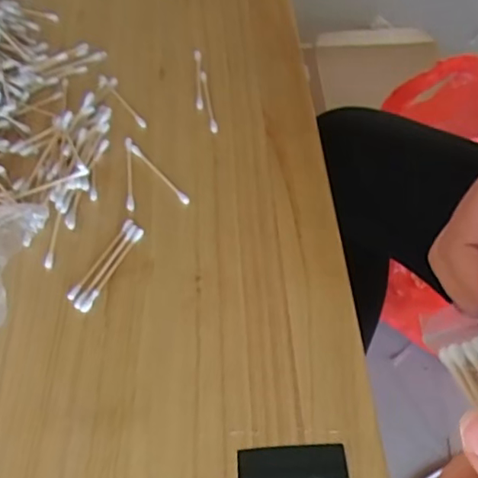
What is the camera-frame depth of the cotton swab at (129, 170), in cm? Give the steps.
Opposite edges: (129, 138), (130, 213)
Real size across the line of sight ≈ 5.7 cm
Size in the image = √((130 − 129)² + (213 − 138)²) = 75 px
Focal length ≈ 570 px
Distance = focal length × real size / size in the image = 570 × 5.7 / 75 = 43.3 cm
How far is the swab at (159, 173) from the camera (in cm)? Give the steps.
Opposite edges: (130, 146), (189, 204)
Real size across the line of sight ≈ 6.3 cm
Size in the image = √((189 − 130)² + (204 − 146)²) = 83 px
Distance = focal length × real size / size in the image = 570 × 6.3 / 83 = 43.3 cm
